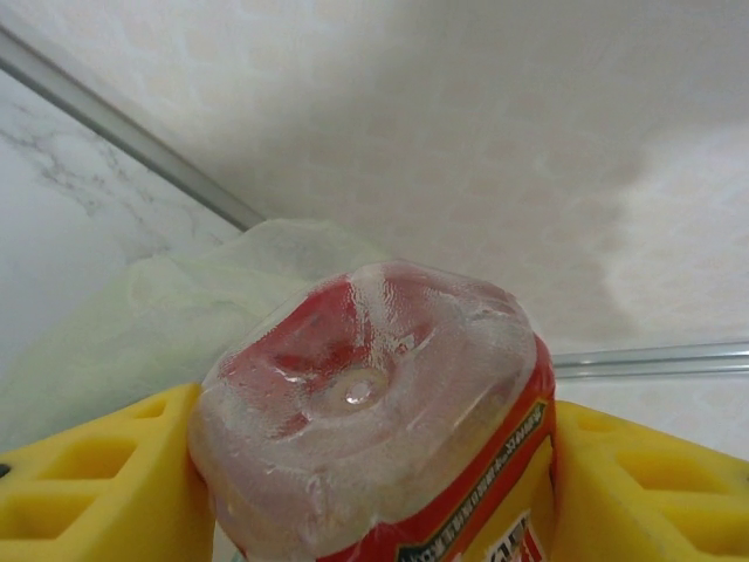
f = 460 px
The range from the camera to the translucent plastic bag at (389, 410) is 7.3 centimetres.
